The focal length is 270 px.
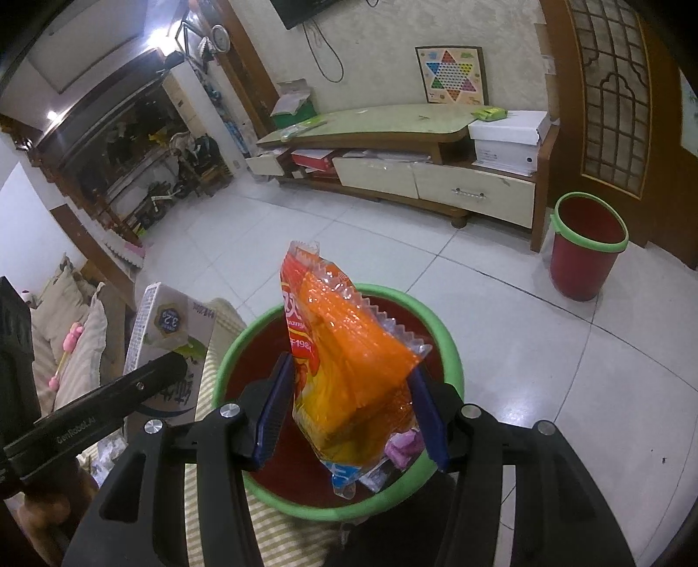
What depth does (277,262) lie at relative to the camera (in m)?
1.257

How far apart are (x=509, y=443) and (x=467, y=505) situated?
3.0 centimetres

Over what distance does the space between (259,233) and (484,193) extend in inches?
49.23

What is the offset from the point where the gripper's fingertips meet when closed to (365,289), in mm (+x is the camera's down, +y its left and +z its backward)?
(-42, -17, -166)

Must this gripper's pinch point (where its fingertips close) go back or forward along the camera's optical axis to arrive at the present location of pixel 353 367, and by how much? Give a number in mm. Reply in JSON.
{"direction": "back", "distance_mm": 41}

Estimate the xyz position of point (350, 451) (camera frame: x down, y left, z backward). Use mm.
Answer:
(67, 0, -100)

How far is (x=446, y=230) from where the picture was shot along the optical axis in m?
1.000

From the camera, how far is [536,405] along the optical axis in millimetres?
511

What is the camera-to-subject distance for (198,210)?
2.514m

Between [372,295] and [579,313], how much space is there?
741 mm

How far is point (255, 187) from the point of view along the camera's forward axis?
7.125 ft

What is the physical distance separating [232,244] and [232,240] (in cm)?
6.4

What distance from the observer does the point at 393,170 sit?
101.4cm

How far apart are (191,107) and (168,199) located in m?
1.864

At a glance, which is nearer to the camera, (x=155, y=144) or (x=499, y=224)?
(x=499, y=224)

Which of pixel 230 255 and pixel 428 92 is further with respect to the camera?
pixel 230 255

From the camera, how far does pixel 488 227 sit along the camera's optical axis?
0.932 m

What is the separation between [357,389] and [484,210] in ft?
3.127

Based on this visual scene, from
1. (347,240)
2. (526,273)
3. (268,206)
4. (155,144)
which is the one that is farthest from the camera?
(155,144)

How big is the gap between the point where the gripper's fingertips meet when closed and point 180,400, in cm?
12.0

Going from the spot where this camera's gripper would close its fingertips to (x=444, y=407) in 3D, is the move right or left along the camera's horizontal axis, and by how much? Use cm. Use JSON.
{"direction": "right", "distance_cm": 2.9}

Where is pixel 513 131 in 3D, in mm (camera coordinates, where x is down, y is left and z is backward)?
(-496, -496, -589)

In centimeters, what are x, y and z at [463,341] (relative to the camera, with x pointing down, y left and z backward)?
(13.2, -32.3, -70.3)

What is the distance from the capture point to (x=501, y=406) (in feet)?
1.810

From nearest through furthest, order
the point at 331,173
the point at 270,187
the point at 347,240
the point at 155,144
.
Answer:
the point at 347,240 < the point at 331,173 < the point at 270,187 < the point at 155,144

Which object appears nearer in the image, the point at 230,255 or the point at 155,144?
the point at 230,255

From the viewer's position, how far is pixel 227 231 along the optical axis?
1761 mm
